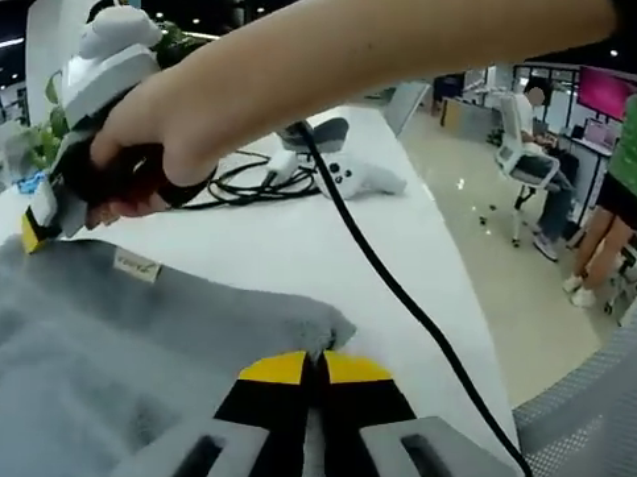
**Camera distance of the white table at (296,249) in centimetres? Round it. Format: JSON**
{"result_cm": 30}

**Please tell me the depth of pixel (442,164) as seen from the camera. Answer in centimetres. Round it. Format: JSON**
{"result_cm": 323}

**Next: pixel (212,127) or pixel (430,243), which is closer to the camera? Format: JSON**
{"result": "pixel (212,127)"}

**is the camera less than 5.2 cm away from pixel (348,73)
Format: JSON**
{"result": false}

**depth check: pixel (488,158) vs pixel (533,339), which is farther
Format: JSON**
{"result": "pixel (488,158)"}

